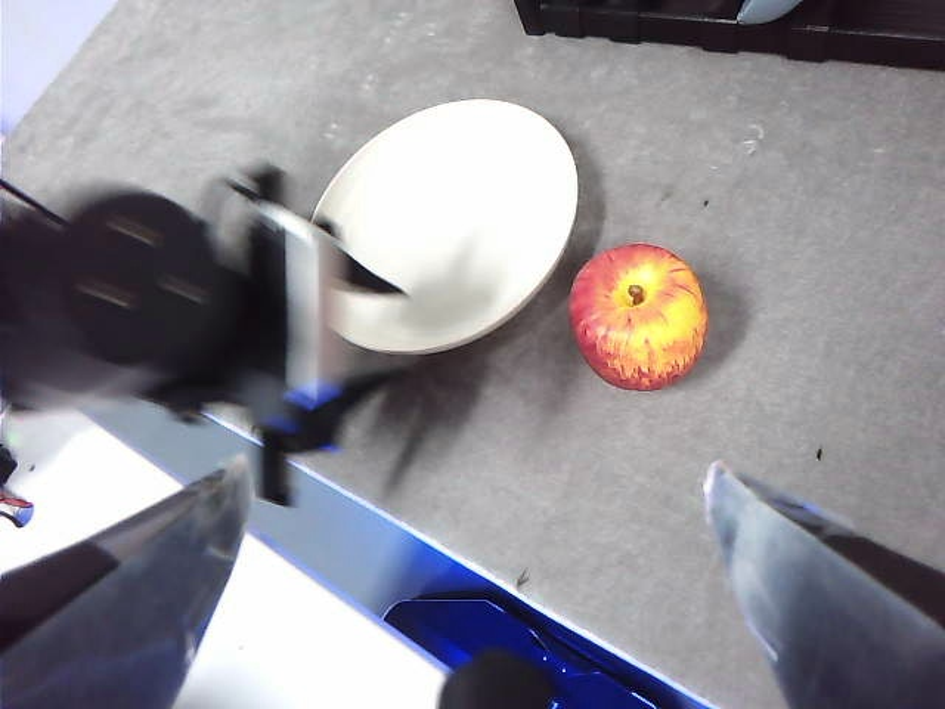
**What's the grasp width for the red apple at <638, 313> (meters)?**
0.06 meters or so.

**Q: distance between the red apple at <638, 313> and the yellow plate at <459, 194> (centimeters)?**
21 centimeters

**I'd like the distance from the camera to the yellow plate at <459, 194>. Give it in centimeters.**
I'd estimate 48 centimeters.

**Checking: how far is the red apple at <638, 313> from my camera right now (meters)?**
0.32 meters.

